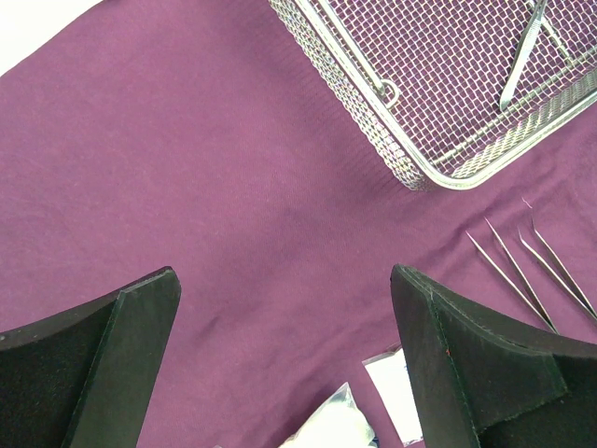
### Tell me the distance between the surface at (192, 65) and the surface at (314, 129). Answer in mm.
101

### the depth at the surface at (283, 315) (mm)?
271

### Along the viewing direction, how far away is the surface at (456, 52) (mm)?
271

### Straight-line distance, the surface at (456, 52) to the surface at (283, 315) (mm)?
234

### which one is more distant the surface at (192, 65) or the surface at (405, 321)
surface at (192, 65)

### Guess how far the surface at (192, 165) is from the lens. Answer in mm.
268

